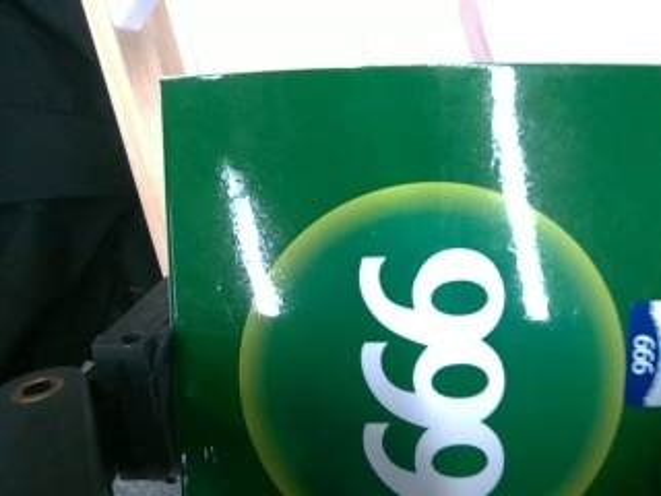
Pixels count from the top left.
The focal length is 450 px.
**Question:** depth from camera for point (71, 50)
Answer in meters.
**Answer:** 0.320

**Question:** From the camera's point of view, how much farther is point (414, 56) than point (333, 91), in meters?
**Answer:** 0.230

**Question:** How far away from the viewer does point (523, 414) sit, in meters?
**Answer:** 0.065

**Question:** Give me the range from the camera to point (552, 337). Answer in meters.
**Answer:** 0.064

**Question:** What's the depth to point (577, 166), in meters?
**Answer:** 0.061

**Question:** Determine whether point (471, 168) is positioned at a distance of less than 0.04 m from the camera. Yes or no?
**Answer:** no

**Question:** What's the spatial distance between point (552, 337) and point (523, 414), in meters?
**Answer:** 0.012

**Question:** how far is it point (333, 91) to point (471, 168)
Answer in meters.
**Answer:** 0.022

